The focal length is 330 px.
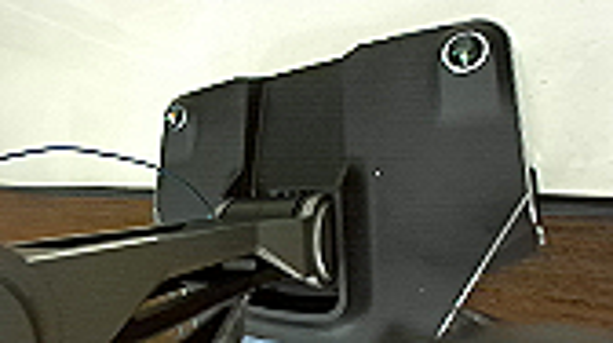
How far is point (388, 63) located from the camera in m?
0.480

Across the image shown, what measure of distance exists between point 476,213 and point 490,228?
0.075 ft

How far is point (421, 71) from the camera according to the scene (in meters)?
0.459

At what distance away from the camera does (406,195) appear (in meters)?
0.444

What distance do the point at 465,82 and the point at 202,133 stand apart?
0.470 metres

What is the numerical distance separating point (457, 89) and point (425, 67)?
5.5 centimetres

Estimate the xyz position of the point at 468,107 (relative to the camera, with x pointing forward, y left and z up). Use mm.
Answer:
(428, -212, 83)

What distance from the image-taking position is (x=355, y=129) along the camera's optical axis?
0.487m

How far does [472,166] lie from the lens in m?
0.418

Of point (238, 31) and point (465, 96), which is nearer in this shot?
point (465, 96)

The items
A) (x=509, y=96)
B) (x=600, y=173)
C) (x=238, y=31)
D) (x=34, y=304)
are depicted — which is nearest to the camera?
(x=34, y=304)

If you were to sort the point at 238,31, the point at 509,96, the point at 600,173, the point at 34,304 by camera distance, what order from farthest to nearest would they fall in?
the point at 238,31 > the point at 600,173 > the point at 509,96 > the point at 34,304

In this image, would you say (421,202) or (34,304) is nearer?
(34,304)

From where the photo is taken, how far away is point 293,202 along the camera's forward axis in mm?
435

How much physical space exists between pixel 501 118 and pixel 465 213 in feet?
0.417

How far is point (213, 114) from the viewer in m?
0.646

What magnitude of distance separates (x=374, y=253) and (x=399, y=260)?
3.4 centimetres

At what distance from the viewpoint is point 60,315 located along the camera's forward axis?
6.54 inches

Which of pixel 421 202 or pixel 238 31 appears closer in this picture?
pixel 421 202

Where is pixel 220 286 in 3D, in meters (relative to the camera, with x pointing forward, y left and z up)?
(0.322, 0.083, -0.113)

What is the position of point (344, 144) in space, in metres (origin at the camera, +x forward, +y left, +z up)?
(0.492, -0.058, 0.041)

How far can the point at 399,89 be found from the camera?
0.469 meters

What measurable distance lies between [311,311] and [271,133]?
1.047 feet
